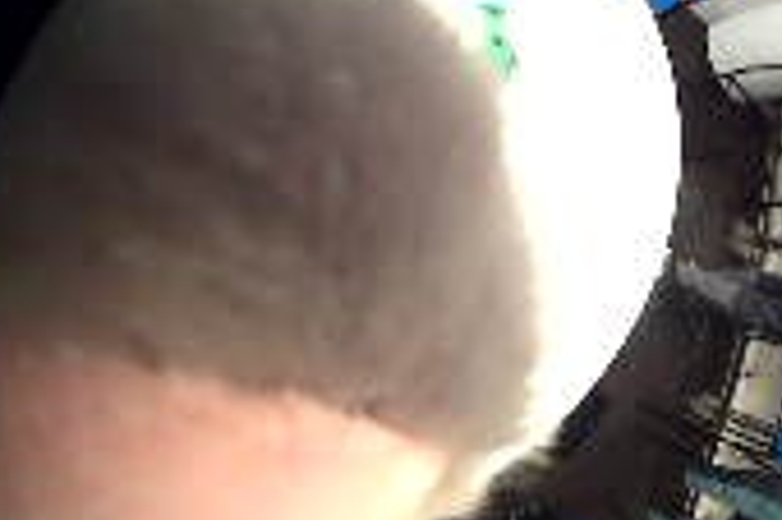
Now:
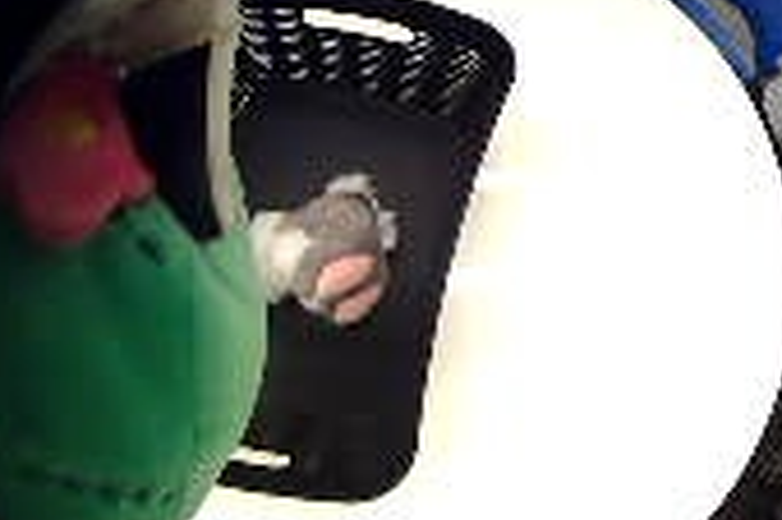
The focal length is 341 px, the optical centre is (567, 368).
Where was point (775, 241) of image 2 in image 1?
[649, 111]
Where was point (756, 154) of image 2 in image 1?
[631, 25]
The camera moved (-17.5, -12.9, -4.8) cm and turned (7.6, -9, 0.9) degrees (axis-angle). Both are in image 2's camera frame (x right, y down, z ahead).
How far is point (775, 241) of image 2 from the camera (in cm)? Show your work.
Match in image 1: (649, 111)
Lens distortion: too large to triangulate
Depth ≈ 54.2 cm
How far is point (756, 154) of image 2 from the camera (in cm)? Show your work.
Match in image 1: (631, 25)
Lens distortion: too large to triangulate
Depth ≈ 50.1 cm
